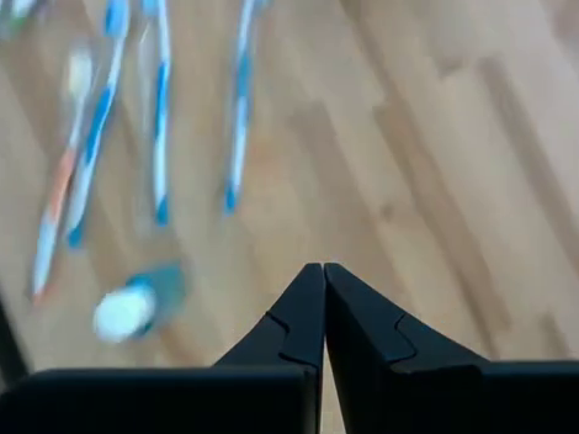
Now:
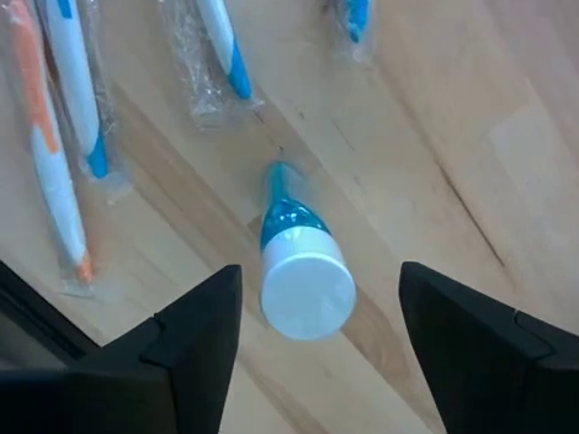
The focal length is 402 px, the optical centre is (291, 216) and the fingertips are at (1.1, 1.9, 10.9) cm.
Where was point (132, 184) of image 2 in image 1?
[89, 258]
